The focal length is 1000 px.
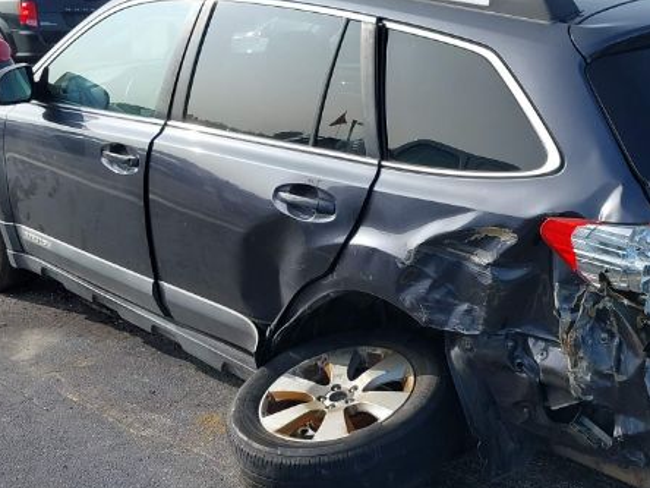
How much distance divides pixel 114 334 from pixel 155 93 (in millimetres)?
1441

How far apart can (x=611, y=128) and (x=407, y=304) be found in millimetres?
811

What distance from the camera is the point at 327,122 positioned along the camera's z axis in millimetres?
3429

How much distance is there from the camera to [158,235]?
13.3 feet

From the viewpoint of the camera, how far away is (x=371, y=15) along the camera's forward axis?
3352mm

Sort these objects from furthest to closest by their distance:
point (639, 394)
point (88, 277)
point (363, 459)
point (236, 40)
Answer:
1. point (88, 277)
2. point (236, 40)
3. point (363, 459)
4. point (639, 394)

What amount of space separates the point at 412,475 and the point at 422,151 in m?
1.02

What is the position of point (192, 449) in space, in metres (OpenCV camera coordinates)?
(-0.50, 0.78, 3.85)

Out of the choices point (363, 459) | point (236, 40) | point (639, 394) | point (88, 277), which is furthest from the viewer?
point (88, 277)

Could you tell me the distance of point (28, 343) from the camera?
498 centimetres

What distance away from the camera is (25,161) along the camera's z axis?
486 centimetres

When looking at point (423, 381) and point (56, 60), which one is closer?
point (423, 381)

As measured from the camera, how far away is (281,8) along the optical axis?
3.71 metres

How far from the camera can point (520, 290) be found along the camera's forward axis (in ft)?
9.13

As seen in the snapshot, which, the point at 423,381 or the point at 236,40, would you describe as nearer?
the point at 423,381

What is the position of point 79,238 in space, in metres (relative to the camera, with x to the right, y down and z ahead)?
(-1.08, -0.02, 4.57)

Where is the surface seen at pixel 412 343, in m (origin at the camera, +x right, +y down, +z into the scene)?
(0.29, 0.34, 3.36)

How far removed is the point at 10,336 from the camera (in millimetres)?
5079

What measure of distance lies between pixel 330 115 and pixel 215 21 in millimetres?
800

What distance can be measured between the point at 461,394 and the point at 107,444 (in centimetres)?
158

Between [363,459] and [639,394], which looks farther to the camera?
[363,459]

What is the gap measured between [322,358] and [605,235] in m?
1.25

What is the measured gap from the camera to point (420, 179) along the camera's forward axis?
121 inches
